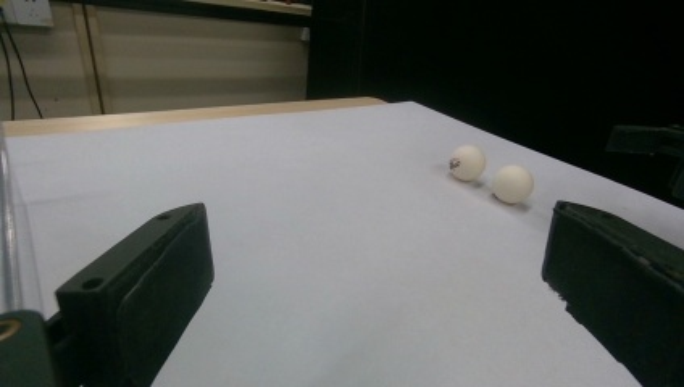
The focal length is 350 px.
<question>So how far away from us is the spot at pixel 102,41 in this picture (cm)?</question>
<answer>Approximately 121.2 centimeters.</answer>
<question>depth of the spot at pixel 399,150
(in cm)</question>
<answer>44.7 centimeters, roughly.</answer>
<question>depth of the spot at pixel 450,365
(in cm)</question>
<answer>The camera is 18.9 centimeters from the spot at pixel 450,365.</answer>
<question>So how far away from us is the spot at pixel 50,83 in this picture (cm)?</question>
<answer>Estimated at 117.4 centimeters.</answer>
